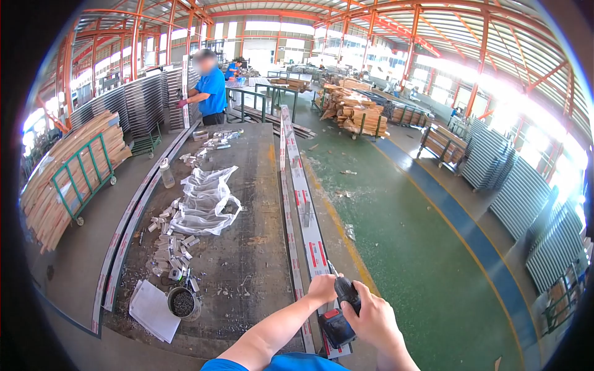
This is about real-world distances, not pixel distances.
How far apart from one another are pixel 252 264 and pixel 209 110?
7.521 feet

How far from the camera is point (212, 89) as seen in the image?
6.717 ft

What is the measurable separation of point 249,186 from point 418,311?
2.141 m

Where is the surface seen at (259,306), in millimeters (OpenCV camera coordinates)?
(-228, 511, 728)

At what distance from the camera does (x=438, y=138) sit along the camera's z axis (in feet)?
17.720

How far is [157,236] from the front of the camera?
0.873m

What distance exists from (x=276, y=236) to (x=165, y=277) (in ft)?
2.261

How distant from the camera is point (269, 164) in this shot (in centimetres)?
163.8

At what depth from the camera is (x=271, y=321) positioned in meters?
0.366

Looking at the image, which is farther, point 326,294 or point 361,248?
point 361,248

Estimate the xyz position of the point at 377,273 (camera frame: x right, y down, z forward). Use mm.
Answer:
(730, 872, 1851)

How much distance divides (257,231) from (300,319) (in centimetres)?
71.3

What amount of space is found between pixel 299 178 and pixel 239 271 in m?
0.588

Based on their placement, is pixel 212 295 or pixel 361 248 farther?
pixel 361 248

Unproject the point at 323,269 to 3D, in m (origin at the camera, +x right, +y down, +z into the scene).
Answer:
(0.046, 0.266, 0.627)

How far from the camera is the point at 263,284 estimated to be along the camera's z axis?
0.817m

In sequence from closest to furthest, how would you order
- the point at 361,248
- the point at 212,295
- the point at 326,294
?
the point at 326,294 → the point at 212,295 → the point at 361,248

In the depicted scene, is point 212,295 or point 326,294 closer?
point 326,294

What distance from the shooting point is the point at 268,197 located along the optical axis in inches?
50.85

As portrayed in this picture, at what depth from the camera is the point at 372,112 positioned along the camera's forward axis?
4.787 m

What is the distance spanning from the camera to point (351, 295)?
1.129 ft

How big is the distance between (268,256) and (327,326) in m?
0.577

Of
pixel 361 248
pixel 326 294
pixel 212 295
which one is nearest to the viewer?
pixel 326 294
